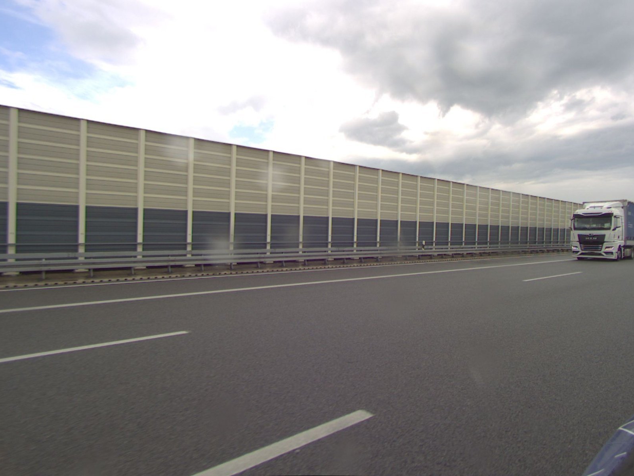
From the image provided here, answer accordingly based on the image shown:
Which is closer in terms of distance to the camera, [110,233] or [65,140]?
[65,140]

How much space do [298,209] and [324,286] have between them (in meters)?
9.50

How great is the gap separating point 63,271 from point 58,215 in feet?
6.23

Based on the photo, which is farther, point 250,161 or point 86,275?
point 250,161

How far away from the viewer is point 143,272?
1497 centimetres

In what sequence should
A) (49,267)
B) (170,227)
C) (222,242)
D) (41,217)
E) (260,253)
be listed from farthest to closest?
(260,253) → (222,242) → (170,227) → (41,217) → (49,267)

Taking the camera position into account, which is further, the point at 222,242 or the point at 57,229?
the point at 222,242

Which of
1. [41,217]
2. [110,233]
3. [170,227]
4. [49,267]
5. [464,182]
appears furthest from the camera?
[464,182]

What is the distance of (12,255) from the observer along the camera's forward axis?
1208cm

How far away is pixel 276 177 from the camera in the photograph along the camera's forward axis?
19.6m

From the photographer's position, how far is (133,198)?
15.4m

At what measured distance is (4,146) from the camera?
12845 mm

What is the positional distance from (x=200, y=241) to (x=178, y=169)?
10.1 ft

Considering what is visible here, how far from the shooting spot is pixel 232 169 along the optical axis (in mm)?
17942

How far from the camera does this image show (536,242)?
36.4 metres

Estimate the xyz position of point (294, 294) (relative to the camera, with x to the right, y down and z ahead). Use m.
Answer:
(-0.58, 1.37, 9.98)

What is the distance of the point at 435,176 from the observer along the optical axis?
27.9 m

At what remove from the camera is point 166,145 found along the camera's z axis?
1612cm

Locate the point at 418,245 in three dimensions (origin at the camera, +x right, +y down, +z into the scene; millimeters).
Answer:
(6428, 444, 24991)

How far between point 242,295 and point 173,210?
8090mm

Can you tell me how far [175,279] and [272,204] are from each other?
7.06m

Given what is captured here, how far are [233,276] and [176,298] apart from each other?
5.17 metres

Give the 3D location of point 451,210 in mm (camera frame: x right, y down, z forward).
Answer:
(10059, -1952, 29362)
